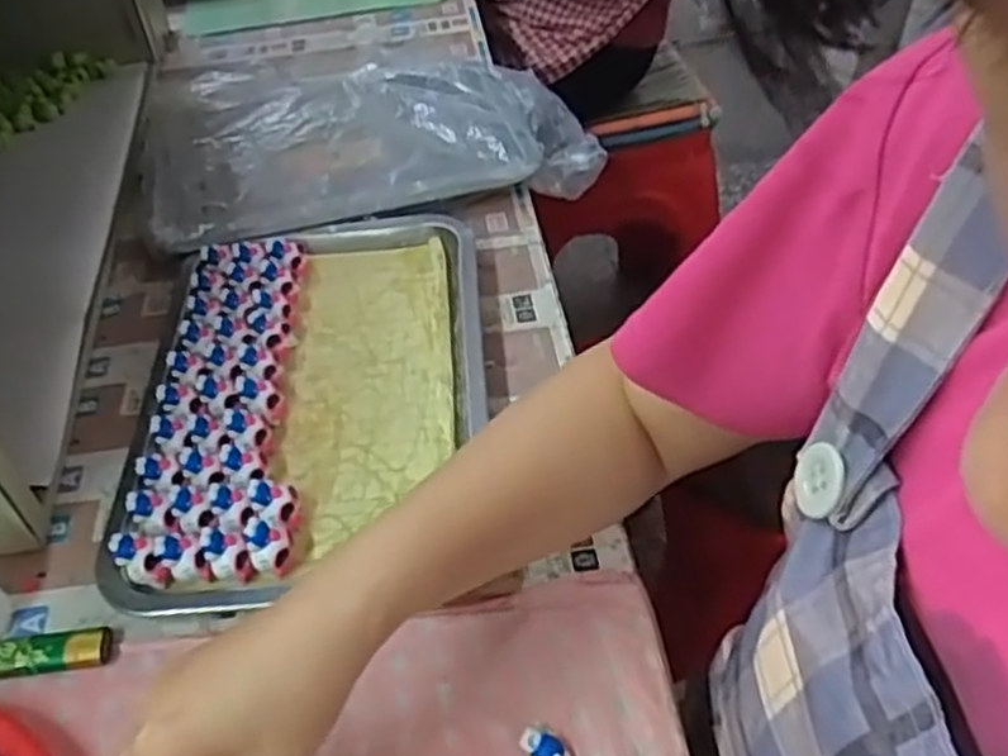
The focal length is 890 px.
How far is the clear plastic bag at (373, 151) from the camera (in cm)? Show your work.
Edges: (146, 199), (595, 136)
True size ≈ 38.9 cm
Size in pixels = sqrt((595 - 146)^2 + (199 - 136)^2) = 453 px
Distance = focal length * true size / size in pixels = 890 * 38.9 / 453 = 76.4 cm
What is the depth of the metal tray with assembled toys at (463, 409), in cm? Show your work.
Edges: (190, 265), (190, 616)
True size ≈ 22.2 cm
Size in pixels = 616 - 265 = 351 px
Distance = focal length * true size / size in pixels = 890 * 22.2 / 351 = 56.3 cm
